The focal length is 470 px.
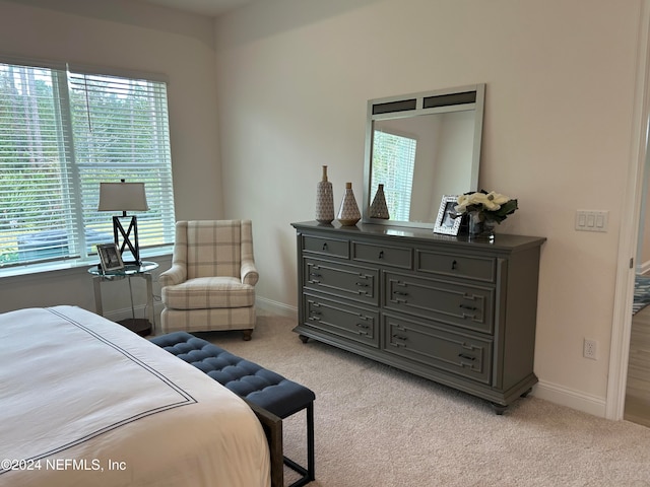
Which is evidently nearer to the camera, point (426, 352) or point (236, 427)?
point (236, 427)

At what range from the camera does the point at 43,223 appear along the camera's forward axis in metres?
4.00

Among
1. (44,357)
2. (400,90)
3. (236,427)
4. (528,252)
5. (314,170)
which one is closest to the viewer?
(236,427)

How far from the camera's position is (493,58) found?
114 inches

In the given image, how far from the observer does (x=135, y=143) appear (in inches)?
177

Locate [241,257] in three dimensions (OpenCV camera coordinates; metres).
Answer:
(-0.78, 0.13, 4.36)

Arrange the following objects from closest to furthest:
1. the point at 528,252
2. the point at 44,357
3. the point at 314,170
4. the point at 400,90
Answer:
1. the point at 44,357
2. the point at 528,252
3. the point at 400,90
4. the point at 314,170

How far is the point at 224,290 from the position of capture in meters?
3.82

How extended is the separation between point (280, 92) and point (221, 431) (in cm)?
347

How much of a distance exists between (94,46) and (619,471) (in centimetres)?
479

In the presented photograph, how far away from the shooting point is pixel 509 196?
9.61ft

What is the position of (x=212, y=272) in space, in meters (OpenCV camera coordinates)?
(-1.03, 0.27, 4.32)

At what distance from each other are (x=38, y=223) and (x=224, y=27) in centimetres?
258

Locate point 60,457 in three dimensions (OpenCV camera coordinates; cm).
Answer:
(-70, 56, 123)

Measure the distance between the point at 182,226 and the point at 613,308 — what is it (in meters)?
3.47

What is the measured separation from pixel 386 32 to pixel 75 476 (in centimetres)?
328

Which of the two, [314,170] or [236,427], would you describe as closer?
[236,427]

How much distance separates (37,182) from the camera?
3.93m

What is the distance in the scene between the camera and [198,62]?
4793 millimetres

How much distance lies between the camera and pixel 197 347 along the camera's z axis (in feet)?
8.35

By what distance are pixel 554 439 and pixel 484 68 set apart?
2.19 m

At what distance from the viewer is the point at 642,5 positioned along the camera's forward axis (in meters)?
2.34

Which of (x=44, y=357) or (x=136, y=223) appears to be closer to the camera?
(x=44, y=357)
